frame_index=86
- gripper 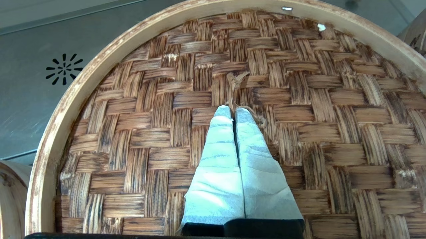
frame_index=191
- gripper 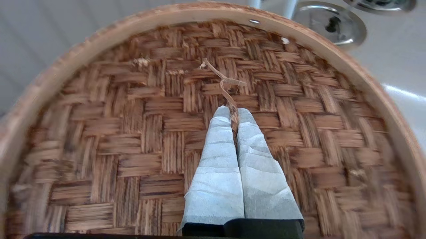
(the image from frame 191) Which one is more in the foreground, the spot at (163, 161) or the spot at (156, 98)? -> The spot at (163, 161).
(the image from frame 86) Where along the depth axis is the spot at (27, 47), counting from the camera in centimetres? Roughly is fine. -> Around 49 cm.
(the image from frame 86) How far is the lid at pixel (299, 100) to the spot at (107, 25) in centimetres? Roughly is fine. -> Around 51 cm.
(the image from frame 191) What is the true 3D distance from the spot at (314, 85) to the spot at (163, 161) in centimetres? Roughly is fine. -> Around 14 cm.
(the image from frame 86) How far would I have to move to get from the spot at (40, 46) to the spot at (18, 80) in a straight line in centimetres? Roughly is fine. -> Around 9 cm.
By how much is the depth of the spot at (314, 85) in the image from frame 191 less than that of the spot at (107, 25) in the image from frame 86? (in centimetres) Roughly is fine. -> 31 cm.
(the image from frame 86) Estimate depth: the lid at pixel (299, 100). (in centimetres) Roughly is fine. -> Around 15 cm.
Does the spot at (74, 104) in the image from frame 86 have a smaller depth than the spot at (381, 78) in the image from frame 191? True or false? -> True.
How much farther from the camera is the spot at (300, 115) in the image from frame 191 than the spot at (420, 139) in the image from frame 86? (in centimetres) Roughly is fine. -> 4 cm.
